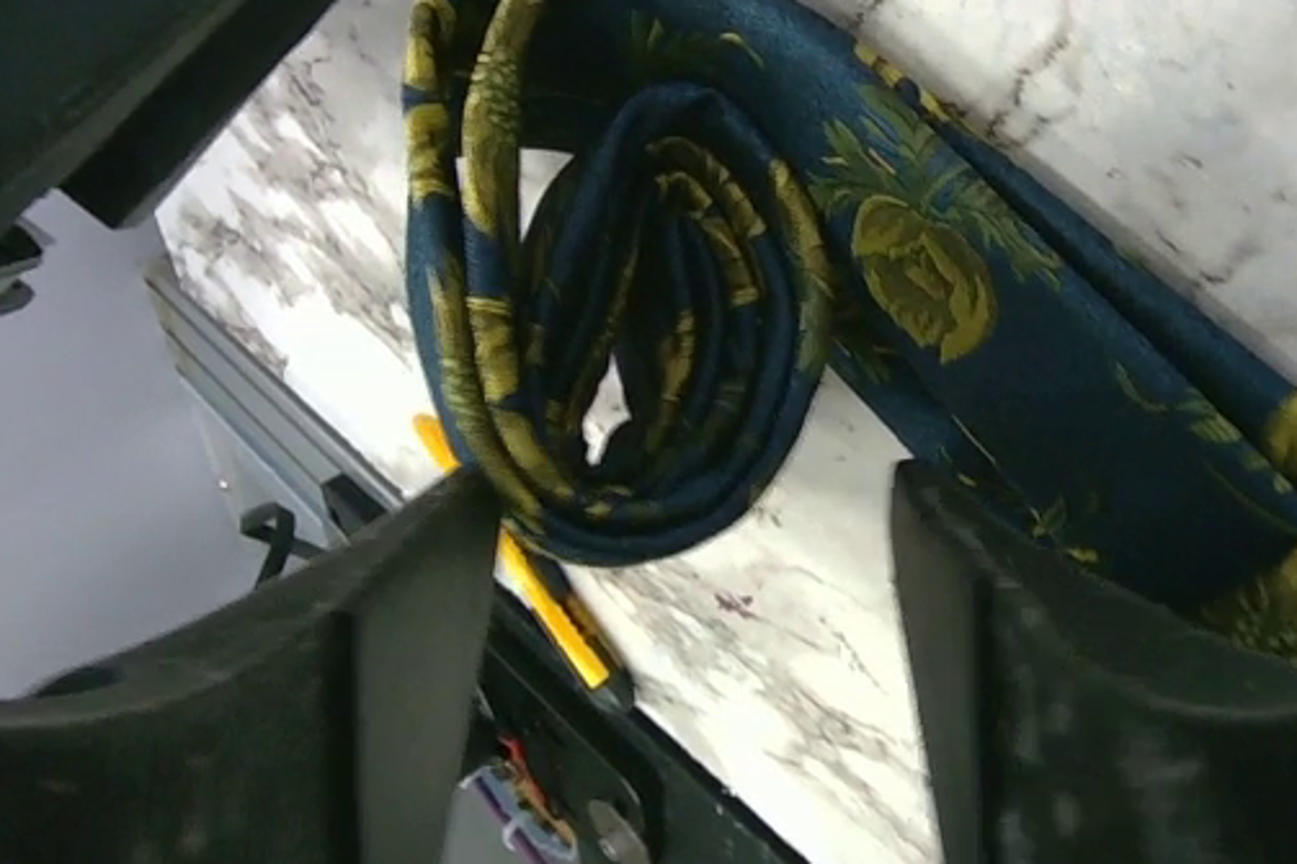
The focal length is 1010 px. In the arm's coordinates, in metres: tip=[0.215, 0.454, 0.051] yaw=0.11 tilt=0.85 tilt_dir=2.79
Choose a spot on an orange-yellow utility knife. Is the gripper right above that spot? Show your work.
Orange-yellow utility knife: pixel (545, 589)
Spot straight below the gripper: (701, 482)
Error right in the picture ≈ -0.103 m
Error up in the picture ≈ -0.108 m
Picture right, in the arm's axes = (cos(yaw), sin(yaw)) = (cos(0.11), sin(0.11)) = (0.994, 0.110)
Picture up, in the arm's axes = (-sin(yaw), cos(yaw)) = (-0.110, 0.994)
Move = error right · picture right + error up · picture up = -0.103 · (0.994, 0.110) + (-0.108) · (-0.110, 0.994) = (-0.091, -0.119) m
Goal = tip + move = (0.215, 0.454) + (-0.091, -0.119) = (0.124, 0.335) m
Distance to move = √((-0.091)² + (-0.119)²) = 0.150 m
Lined up (within 0.02 m)? 0.150 ≥ 0.02, so no
